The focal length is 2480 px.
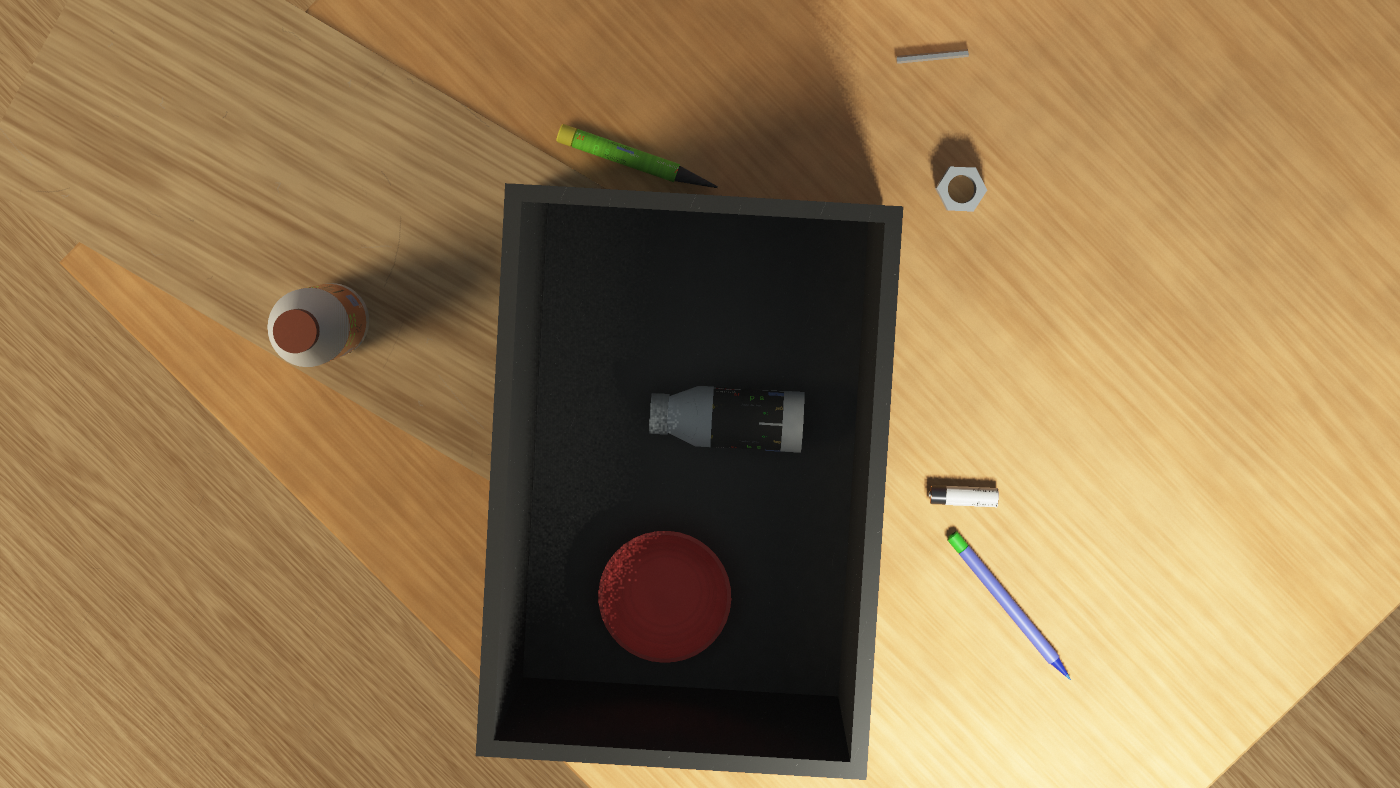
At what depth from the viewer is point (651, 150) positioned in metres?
1.833

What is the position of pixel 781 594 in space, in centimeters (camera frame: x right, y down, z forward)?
(6.1, 15.0, 185.2)

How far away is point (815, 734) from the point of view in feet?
5.644

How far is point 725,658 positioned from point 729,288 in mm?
277

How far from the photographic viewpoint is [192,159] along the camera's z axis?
183.8cm

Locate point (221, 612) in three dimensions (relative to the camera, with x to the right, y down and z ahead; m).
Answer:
(-0.491, 0.224, 2.541)

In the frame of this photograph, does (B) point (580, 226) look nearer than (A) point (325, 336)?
No

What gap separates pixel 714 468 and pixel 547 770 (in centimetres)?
79.5

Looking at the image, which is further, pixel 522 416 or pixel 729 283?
pixel 729 283

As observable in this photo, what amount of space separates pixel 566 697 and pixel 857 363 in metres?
0.326

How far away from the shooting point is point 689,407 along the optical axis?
1.801 meters

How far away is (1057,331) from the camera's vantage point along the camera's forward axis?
1839mm

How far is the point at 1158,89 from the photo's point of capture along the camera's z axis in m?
1.823

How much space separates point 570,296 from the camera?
72.34 inches

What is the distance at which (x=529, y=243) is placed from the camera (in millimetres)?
1695

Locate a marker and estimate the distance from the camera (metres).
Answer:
[628,156], 1.820 metres

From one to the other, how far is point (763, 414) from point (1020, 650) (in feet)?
0.886
